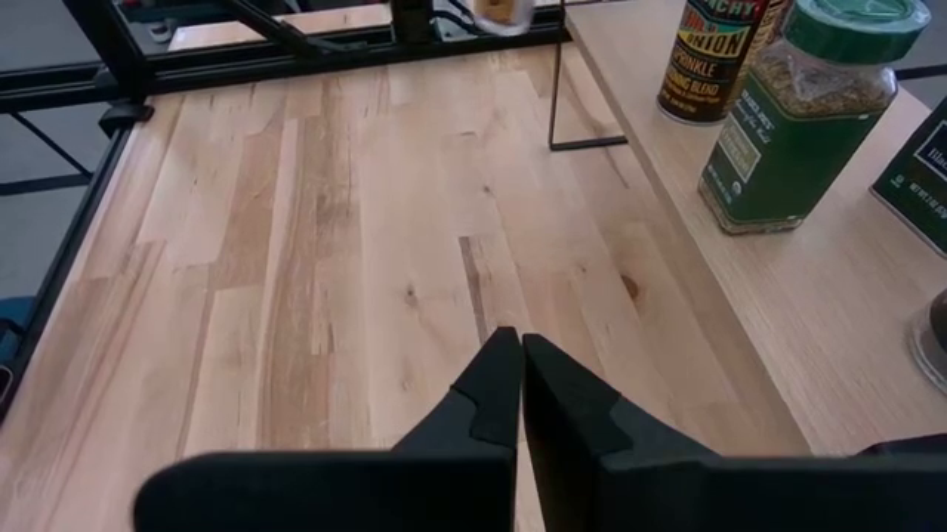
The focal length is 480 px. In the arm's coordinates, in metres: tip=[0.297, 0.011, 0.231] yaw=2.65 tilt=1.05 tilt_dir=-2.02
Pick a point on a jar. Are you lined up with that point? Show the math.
Jar: pixel (820, 89)
Where the gripper would land if lowered vertically: below the picture
Error right in the picture ≈ 0.122 m
Error up in the picture ≈ 0.117 m
Picture right, in the arm's axes = (cos(yaw), sin(yaw)) = (cos(2.65), sin(2.65)) = (-0.882, 0.472)
Picture up, in the arm's axes = (-sin(yaw), cos(yaw)) = (-0.472, -0.882)
Move = error right × picture right + error up × picture up = 0.122 × (-0.882, 0.472) + 0.117 × (-0.472, -0.882) = (-0.163, -0.046) m
Target = tip + move = (0.297, 0.011) + (-0.163, -0.046) = (0.134, -0.035) m
Length of the move = √((-0.163)² + (-0.046)²) = 0.169 m
Lined up (within 0.02 m)? 0.169 ≥ 0.02, so no
